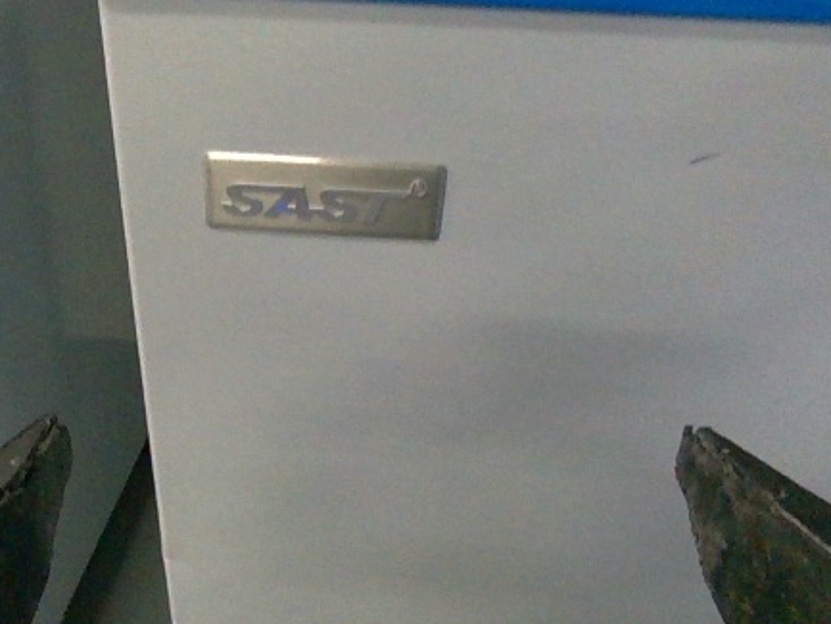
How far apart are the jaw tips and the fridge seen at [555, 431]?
Around 18.8 centimeters.
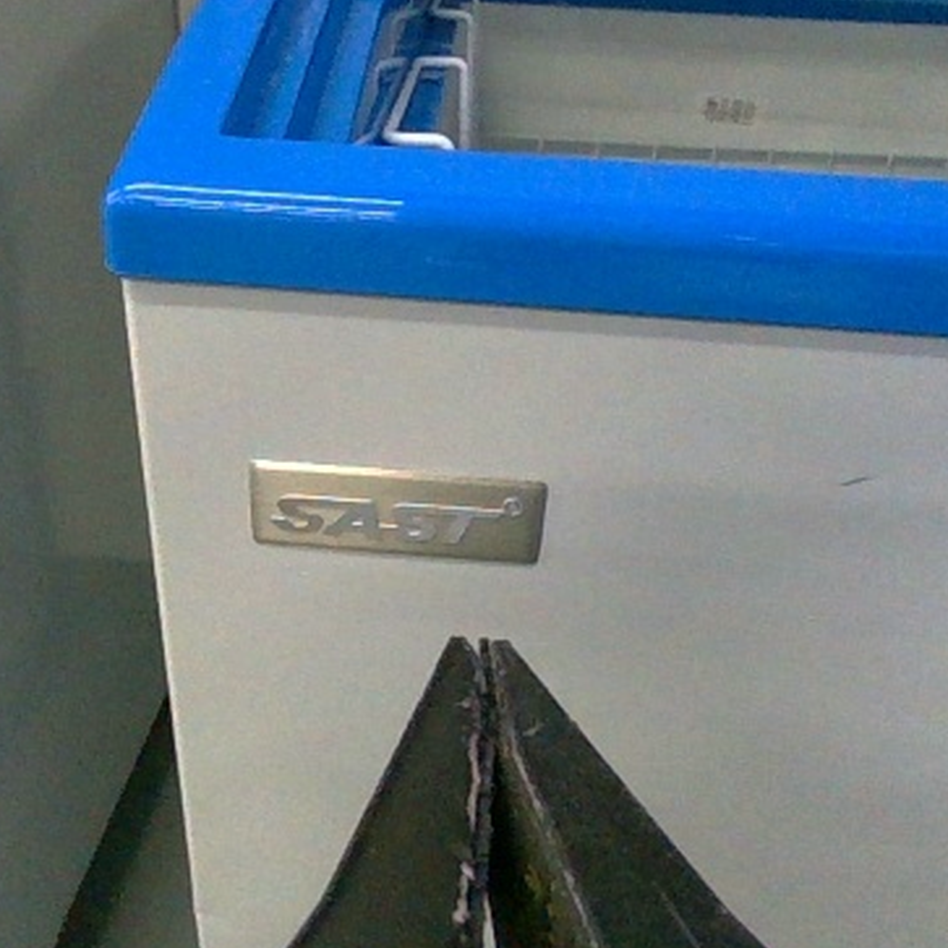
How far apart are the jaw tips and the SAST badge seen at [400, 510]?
Around 16.1 centimeters.
